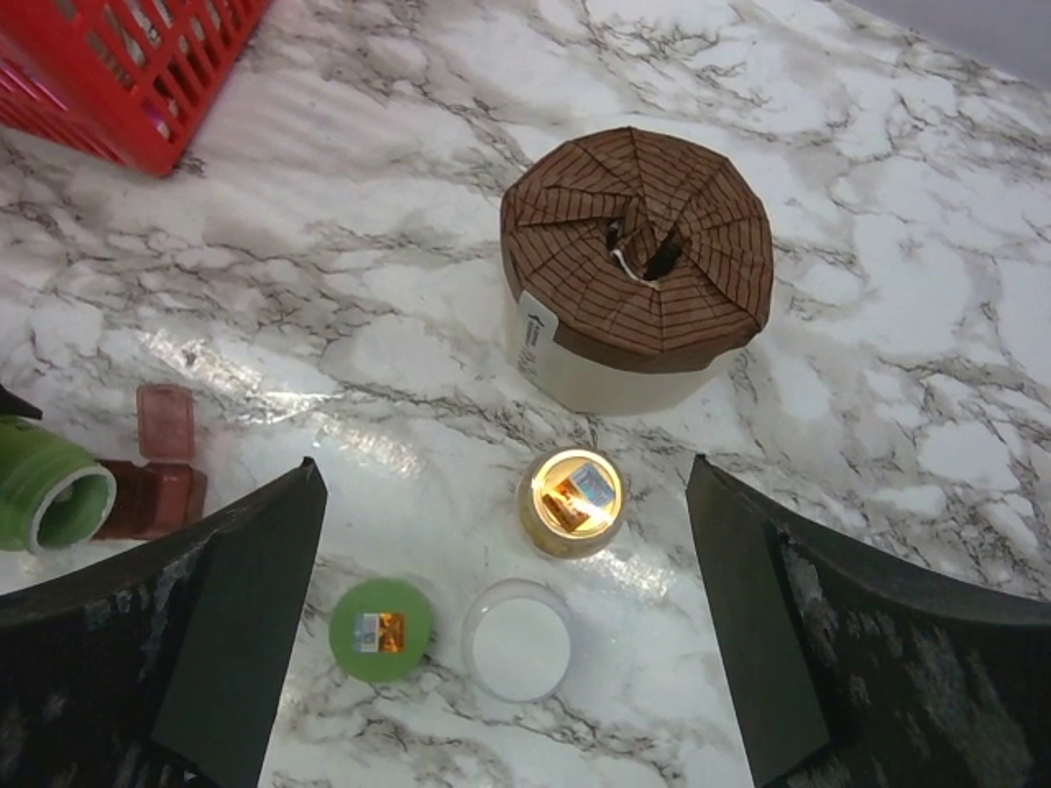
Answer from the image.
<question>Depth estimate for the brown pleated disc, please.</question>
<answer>10.6 inches</answer>
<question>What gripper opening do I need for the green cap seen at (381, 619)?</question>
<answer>1.9 inches</answer>
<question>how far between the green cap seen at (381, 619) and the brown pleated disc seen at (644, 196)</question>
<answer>9.2 inches</answer>
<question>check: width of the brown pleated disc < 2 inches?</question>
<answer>Nope</answer>
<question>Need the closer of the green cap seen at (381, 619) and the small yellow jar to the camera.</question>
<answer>The small yellow jar</answer>
